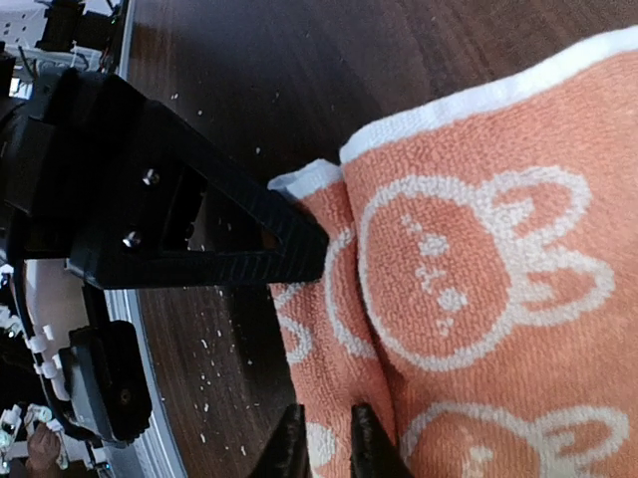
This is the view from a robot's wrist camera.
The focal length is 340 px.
Between the point at (250, 58) and the point at (188, 118), which is at greater depth?

point at (188, 118)

In three-dimensional space, how far apart are the point at (446, 192) and the point at (426, 74) (cm)? A rough figure will do. Just the number.

4

Is distance camera to the point at (473, 181) smaller than 19 centimeters? (yes/no)

yes

Could you tell me how far apart the point at (250, 58) and the point at (57, 267) really are (cm)? A rough figure will do. Just the number.

14

Would you say the point at (446, 192) or the point at (385, 108) is farther from the camera?

point at (385, 108)

The point at (426, 74) — depth (cm)? A rough figure will do. Just the number.

10

How much is the distance from the point at (188, 118) to the point at (473, 181) (cm)? A rough figure will do. Just the number.

19

